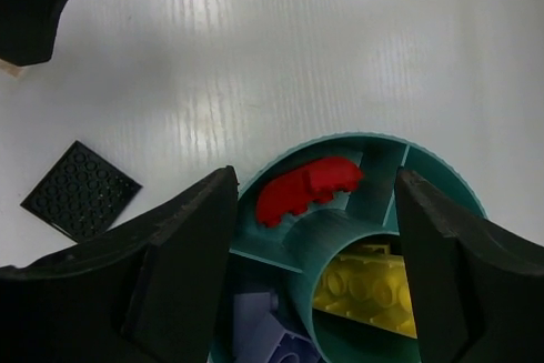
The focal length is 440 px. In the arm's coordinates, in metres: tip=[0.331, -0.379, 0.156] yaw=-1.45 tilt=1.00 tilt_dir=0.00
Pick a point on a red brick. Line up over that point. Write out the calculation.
Red brick: at (308, 189)
Where the gripper would land: (291, 179)
Offset right in the image ~ 0.008 m
Offset up in the image ~ -0.005 m
Image right, in the arm's axes = (cos(yaw), sin(yaw)) = (cos(-1.45), sin(-1.45)) = (0.121, -0.993)
Image up, in the arm's axes = (-sin(yaw), cos(yaw)) = (0.993, 0.121)
Move = offset right * image right + offset up * image up = 0.008 * (0.121, -0.993) + (-0.005) * (0.993, 0.121) = (-0.004, -0.009) m
New position = tip + move = (0.331, -0.379) + (-0.004, -0.009) = (0.327, -0.388) m
Distance to move = sqrt((-0.004)**2 + (-0.009)**2) = 0.010 m
Lined up before moving (within 0.02 m)? 0.010 < 0.02, so yes
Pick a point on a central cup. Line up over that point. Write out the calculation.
Central cup: at (306, 245)
Where the gripper would land: (291, 179)
Offset right in the image ~ 0.005 m
Offset up in the image ~ -0.031 m
Image right, in the arm's axes = (cos(yaw), sin(yaw)) = (cos(-1.45), sin(-1.45)) = (0.121, -0.993)
Image up, in the arm's axes = (-sin(yaw), cos(yaw)) = (0.993, 0.121)
Move = offset right * image right + offset up * image up = 0.005 * (0.121, -0.993) + (-0.031) * (0.993, 0.121) = (-0.030, -0.009) m
New position = tip + move = (0.331, -0.379) + (-0.030, -0.009) = (0.301, -0.388) m
Distance to move = sqrt((-0.030)**2 + (-0.009)**2) = 0.031 m
Lined up before moving (within 0.02 m)? 0.031 >= 0.02, so no
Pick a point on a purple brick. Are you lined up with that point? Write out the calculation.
Purple brick: at (269, 341)
Where the gripper would land: (291, 179)
Offset right in the image ~ -0.012 m
Offset up in the image ~ -0.075 m
Image right, in the arm's axes = (cos(yaw), sin(yaw)) = (cos(-1.45), sin(-1.45)) = (0.121, -0.993)
Image up, in the arm's axes = (-sin(yaw), cos(yaw)) = (0.993, 0.121)
Move = offset right * image right + offset up * image up = -0.012 * (0.121, -0.993) + (-0.075) * (0.993, 0.121) = (-0.076, 0.003) m
New position = tip + move = (0.331, -0.379) + (-0.076, 0.003) = (0.255, -0.376) m
Distance to move = sqrt((-0.076)**2 + 0.003**2) = 0.076 m
Lined up (within 0.02 m)? 0.076 >= 0.02, so no
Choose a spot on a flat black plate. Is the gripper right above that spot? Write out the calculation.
Flat black plate: at (81, 191)
Where the gripper would land: (291, 179)
Offset right in the image ~ -0.122 m
Offset up in the image ~ -0.006 m
Image right, in the arm's axes = (cos(yaw), sin(yaw)) = (cos(-1.45), sin(-1.45)) = (0.121, -0.993)
Image up, in the arm's axes = (-sin(yaw), cos(yaw)) = (0.993, 0.121)
Move = offset right * image right + offset up * image up = -0.122 * (0.121, -0.993) + (-0.006) * (0.993, 0.121) = (-0.021, 0.120) m
New position = tip + move = (0.331, -0.379) + (-0.021, 0.120) = (0.310, -0.259) m
Distance to move = sqrt((-0.021)**2 + 0.120**2) = 0.122 m
Lined up (within 0.02 m)? 0.122 >= 0.02, so no
